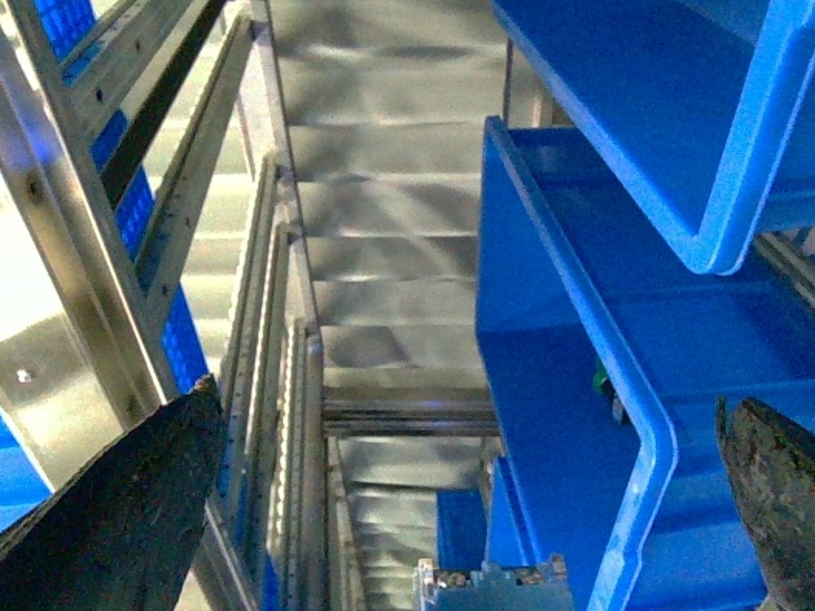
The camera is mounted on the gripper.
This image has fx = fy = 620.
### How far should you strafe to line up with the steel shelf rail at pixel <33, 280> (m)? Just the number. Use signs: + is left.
+0.219

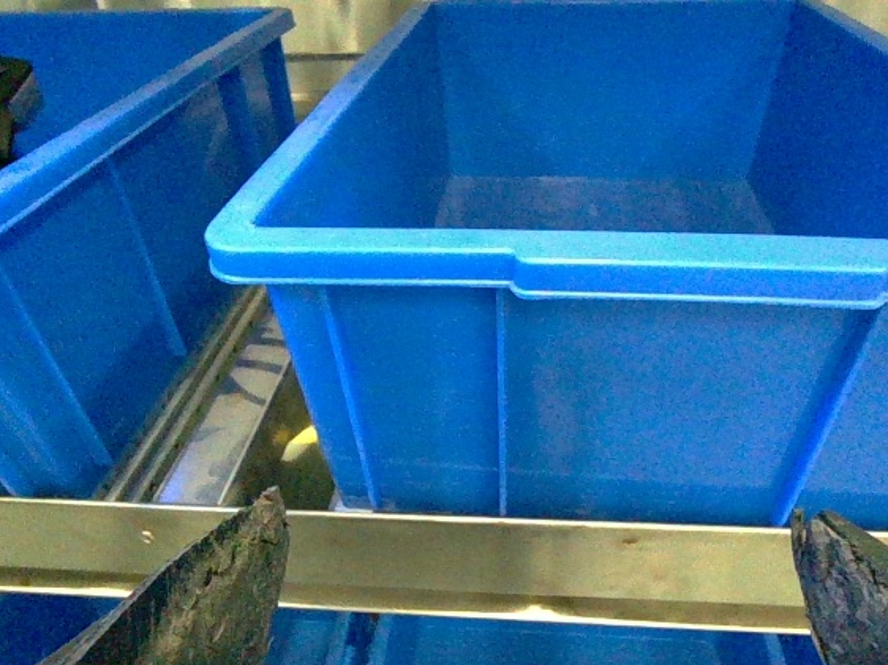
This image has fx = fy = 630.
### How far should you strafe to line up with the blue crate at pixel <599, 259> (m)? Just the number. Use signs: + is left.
-0.028

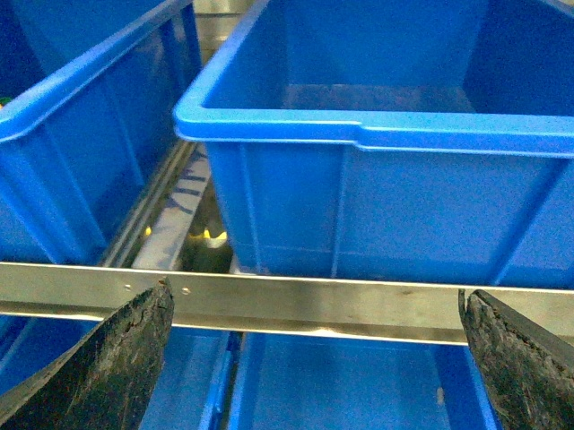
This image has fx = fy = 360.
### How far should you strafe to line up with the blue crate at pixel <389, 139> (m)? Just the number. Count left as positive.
-0.049

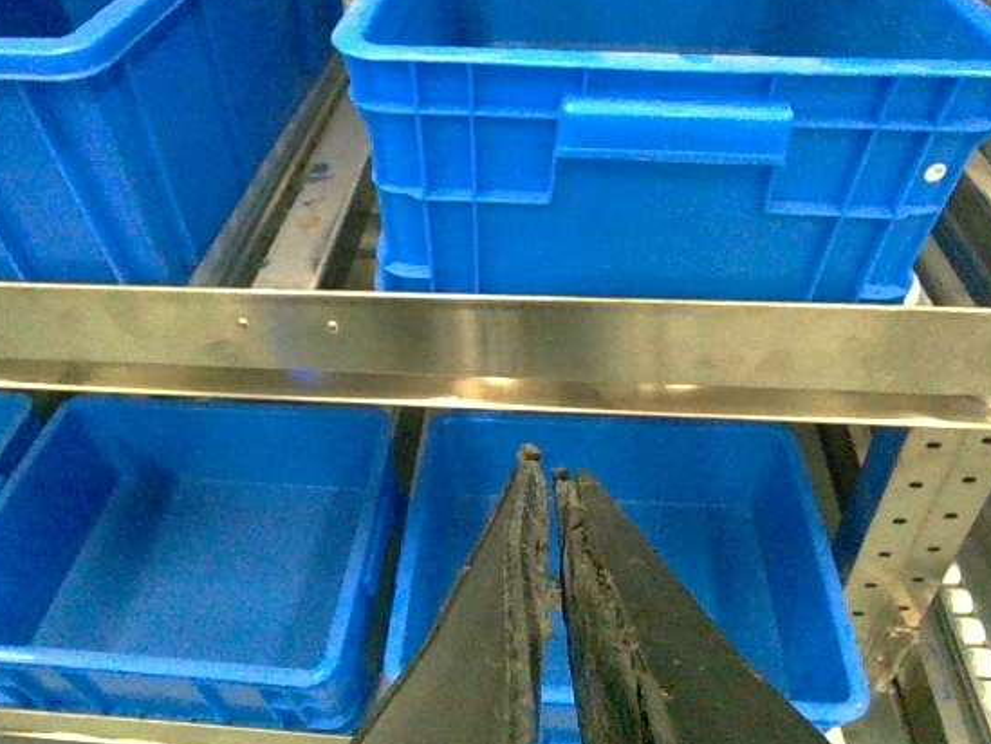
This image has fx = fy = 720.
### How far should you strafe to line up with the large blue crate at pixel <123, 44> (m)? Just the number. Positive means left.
+0.206

